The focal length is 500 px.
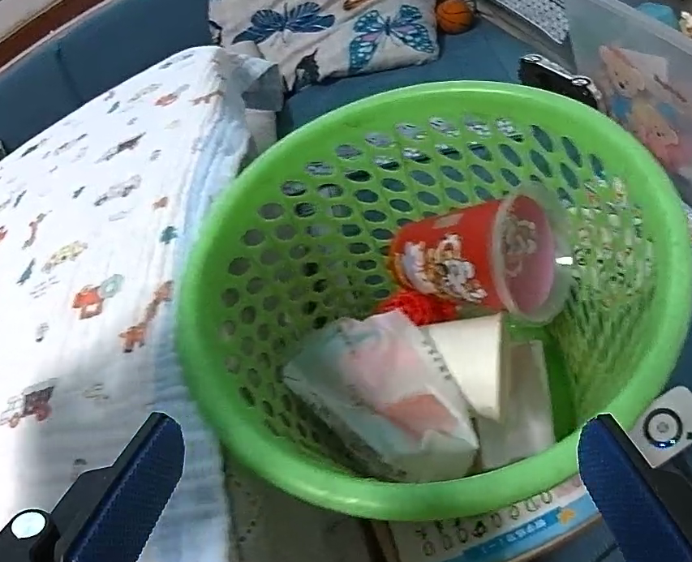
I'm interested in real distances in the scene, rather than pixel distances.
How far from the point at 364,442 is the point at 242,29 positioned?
3.649 feet

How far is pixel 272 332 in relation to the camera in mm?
318

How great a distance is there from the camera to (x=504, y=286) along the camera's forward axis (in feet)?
0.949

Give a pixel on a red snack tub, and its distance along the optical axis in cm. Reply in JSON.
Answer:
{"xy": [457, 261], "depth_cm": 30.9}

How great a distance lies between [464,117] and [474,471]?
24.5 cm

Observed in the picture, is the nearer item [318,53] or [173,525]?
[173,525]

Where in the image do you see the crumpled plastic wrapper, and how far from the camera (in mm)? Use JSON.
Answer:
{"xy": [389, 395], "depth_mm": 302}

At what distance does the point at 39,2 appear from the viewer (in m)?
1.548

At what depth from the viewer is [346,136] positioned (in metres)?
0.335

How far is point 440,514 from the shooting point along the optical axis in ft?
0.531

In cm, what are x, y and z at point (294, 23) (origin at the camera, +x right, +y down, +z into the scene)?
(-12.9, -61.1, 107.4)

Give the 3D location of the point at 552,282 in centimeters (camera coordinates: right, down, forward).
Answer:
(13.7, 0.1, 31.2)

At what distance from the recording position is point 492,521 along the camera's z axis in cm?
35.8

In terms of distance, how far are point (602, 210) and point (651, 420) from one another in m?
0.259

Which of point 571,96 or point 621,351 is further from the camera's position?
point 571,96

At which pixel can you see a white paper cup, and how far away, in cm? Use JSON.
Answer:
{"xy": [470, 360], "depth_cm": 29.3}

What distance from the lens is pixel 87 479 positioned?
0.081m

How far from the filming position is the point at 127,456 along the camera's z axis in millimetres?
90

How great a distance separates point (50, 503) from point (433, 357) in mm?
238

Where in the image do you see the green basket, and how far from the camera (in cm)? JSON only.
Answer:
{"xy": [635, 178], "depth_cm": 23.2}
